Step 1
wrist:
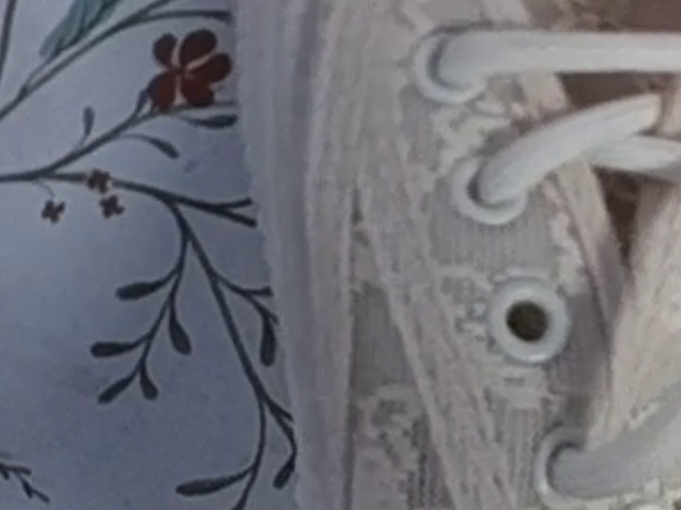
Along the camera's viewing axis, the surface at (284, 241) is 0.093 meters out.
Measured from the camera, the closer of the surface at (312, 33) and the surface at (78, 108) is the surface at (312, 33).
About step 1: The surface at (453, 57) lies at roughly 0.087 meters from the camera.
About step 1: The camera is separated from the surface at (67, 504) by 0.130 meters.
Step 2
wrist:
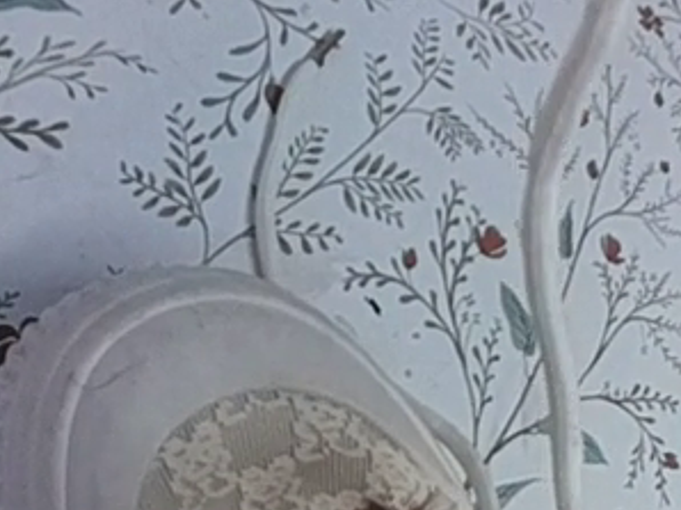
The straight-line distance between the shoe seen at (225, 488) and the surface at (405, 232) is 0.113 meters.
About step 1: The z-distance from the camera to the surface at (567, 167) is 0.088 meters.
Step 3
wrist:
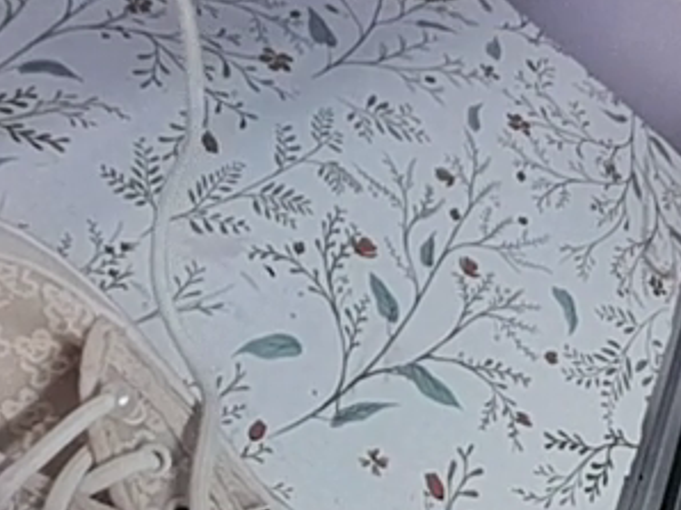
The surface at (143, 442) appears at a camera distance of 0.184 meters.
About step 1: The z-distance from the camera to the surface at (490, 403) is 0.080 meters.
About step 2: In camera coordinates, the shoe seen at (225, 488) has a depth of 0.133 meters.
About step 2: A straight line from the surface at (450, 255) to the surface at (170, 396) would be 0.125 meters long.
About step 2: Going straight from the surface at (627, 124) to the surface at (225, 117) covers 0.173 meters.
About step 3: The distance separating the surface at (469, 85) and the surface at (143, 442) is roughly 0.340 meters.
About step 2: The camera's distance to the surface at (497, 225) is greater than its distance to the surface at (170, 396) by 0.119 meters.
